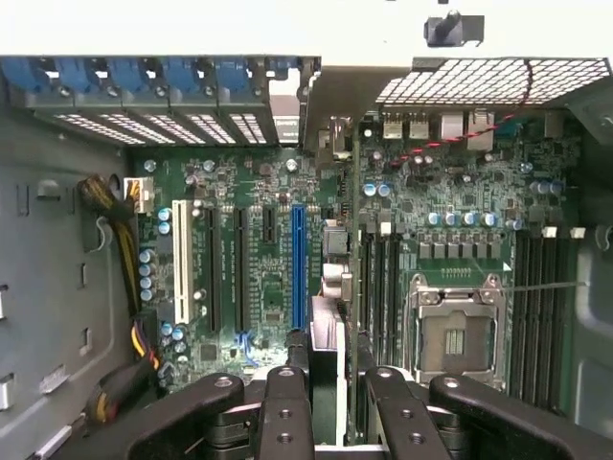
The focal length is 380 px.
What depth would a depth sensor at the camera report for the pale metal strip @ 285,106?
Answer: ~17.0 cm
How far from the camera would you say the empty silver processor socket @ 453,331 is?
Answer: ~27.7 cm
Is distance camera to the green circuit board @ 451,230 smaller than 40 cm? Yes or no?
Answer: yes
Need depth of the point at 155,204 from the camera.
Answer: ~26.7 cm
How far does the point at 239,124 lie from the point of view of this shot?
Answer: ~19.6 cm
What is the depth value of the point at 30,407?
Answer: ~17.0 cm
